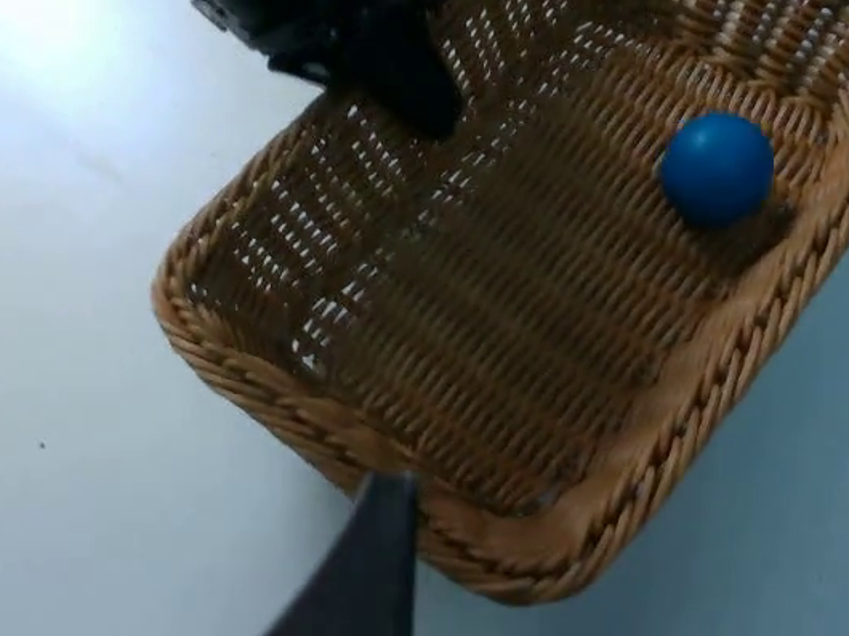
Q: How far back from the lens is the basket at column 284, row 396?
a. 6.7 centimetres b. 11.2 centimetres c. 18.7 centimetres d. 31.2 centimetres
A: d. 31.2 centimetres
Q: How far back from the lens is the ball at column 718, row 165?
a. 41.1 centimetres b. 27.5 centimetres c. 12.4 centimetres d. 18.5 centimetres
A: a. 41.1 centimetres
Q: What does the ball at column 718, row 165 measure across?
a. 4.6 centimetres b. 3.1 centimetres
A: a. 4.6 centimetres
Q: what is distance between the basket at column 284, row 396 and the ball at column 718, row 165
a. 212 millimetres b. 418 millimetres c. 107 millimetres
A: a. 212 millimetres
